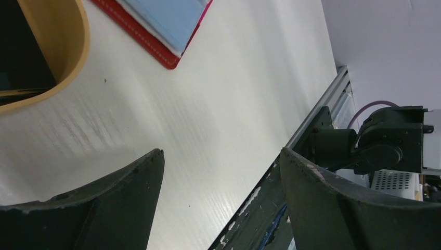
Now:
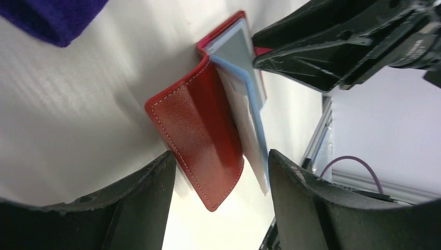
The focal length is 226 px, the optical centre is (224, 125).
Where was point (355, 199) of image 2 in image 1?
on the gripper
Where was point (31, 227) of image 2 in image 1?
on the gripper
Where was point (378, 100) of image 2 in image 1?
[396, 56]
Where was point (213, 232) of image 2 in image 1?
[207, 85]
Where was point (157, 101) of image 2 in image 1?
out of view
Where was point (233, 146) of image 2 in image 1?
out of view
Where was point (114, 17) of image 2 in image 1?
out of view
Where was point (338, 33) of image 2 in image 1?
out of view
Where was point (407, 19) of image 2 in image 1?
out of view
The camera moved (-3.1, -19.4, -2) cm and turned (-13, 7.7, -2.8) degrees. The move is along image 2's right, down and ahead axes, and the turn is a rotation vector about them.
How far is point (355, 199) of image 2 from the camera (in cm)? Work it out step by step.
Match in image 1: it moves with the camera, so can't triangulate
Depth ≈ 6.8 cm
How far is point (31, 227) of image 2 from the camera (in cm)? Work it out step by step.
Match in image 1: it moves with the camera, so can't triangulate
Depth ≈ 4.1 cm
